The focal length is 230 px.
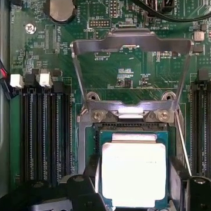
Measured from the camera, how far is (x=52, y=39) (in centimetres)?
17.3

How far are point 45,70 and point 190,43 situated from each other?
108 mm

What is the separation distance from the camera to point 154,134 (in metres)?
0.148

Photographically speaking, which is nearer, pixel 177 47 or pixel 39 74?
pixel 177 47

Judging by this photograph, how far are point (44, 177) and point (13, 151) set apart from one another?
1.21 inches

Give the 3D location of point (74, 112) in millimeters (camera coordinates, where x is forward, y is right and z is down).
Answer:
(173, -23, 5)

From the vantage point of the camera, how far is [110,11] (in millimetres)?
168

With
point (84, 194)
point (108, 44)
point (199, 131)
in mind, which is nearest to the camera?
point (84, 194)

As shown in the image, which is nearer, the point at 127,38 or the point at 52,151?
the point at 127,38

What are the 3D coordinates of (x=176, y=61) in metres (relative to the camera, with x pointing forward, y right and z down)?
(0.165, 0.052, -0.032)

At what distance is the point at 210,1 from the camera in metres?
0.161

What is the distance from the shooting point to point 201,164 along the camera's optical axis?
16.2cm

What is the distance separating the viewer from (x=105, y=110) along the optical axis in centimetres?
16.5

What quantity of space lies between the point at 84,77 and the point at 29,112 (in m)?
0.048

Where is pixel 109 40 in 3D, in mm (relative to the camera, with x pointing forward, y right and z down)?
(112, 2, -32)

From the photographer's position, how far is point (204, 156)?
0.529ft

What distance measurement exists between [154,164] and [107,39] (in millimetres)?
78

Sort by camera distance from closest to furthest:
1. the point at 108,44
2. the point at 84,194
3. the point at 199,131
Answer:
1. the point at 84,194
2. the point at 108,44
3. the point at 199,131

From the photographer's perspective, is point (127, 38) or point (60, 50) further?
point (60, 50)

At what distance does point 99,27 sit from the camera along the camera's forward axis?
0.557ft

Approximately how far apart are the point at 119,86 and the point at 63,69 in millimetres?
44

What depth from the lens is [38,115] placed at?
0.173 m

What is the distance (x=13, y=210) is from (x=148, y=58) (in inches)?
4.97
